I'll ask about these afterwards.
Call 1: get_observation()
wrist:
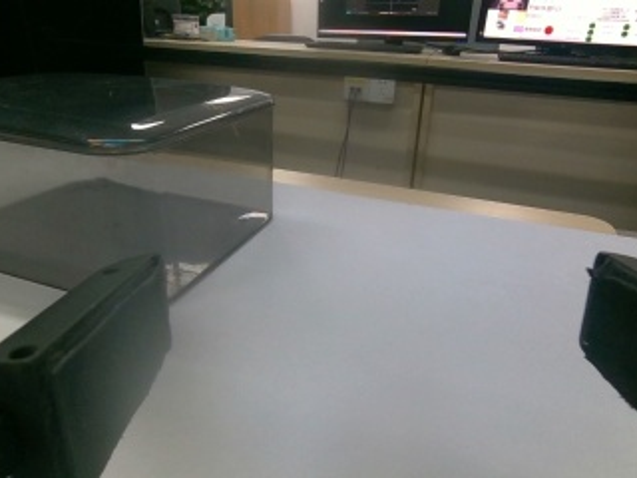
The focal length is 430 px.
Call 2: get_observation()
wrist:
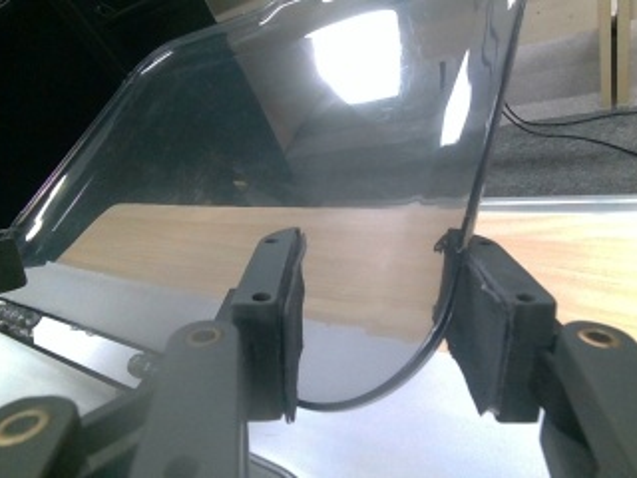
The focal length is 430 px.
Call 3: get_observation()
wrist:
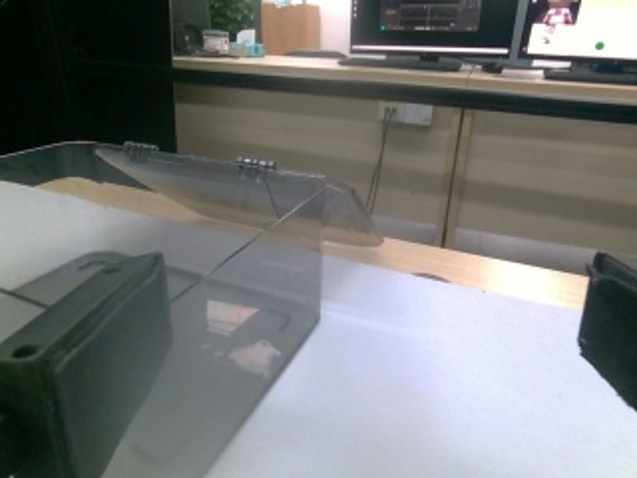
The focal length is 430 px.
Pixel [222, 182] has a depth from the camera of 31.6 cm.
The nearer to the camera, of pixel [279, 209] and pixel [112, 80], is pixel [279, 209].
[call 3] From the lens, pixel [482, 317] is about 30.4 cm away.
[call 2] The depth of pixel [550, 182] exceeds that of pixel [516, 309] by 101.5 cm.
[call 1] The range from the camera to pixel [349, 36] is 173.7 cm.
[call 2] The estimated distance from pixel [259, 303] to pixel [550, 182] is 118.8 cm.
